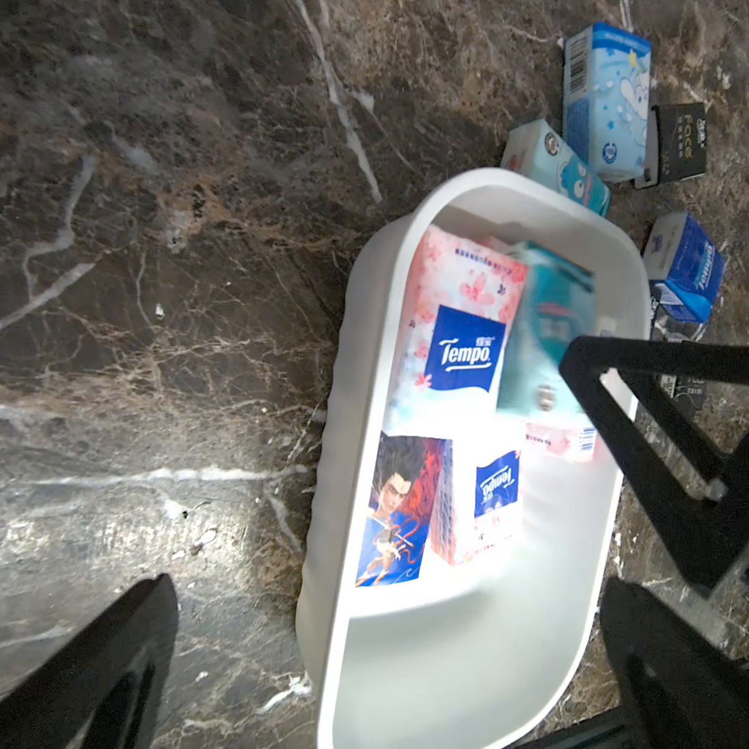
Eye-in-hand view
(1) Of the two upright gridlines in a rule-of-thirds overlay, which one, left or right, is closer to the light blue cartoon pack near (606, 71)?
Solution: Right.
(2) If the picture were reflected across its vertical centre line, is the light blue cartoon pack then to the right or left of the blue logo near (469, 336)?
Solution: Left.
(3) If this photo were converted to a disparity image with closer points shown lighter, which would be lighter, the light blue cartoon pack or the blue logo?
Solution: The blue logo.
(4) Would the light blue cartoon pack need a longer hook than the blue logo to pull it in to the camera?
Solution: Yes.
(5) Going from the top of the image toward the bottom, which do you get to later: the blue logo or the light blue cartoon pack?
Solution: The blue logo.
